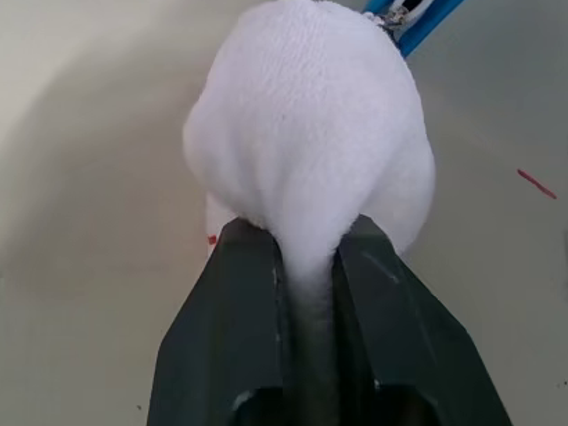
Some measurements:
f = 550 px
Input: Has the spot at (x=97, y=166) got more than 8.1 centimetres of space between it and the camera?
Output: Yes.
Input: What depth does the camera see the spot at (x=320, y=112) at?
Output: 7.9 centimetres.
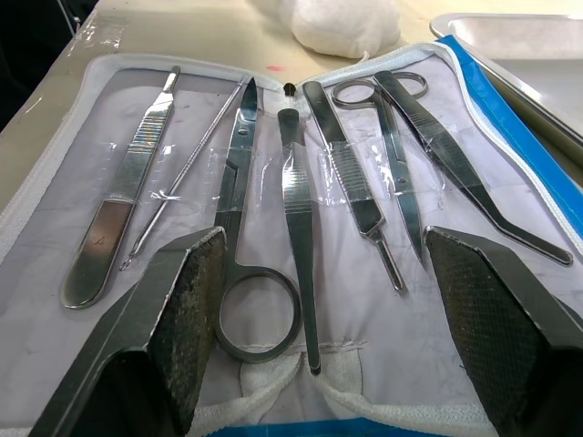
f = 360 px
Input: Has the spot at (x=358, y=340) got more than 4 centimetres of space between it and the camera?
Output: Yes.
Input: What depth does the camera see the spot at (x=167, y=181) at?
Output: 11.7 centimetres.
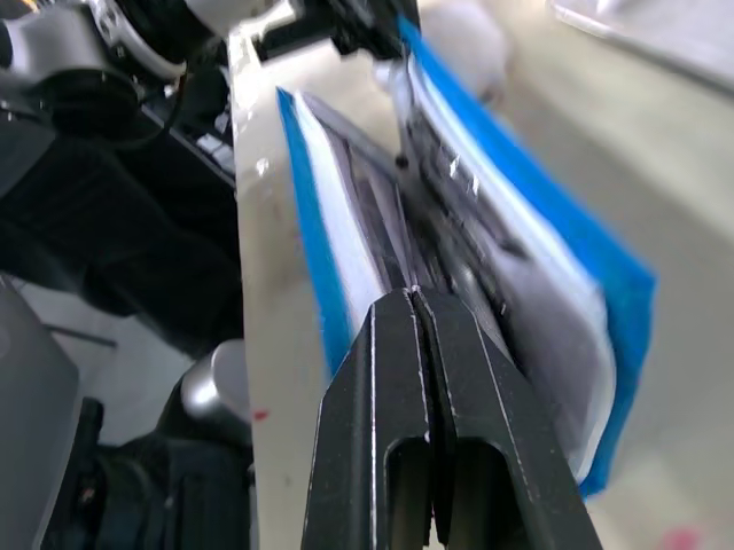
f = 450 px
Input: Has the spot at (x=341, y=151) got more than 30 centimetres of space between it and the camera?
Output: No.
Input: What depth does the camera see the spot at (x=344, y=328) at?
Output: 10.1 centimetres.
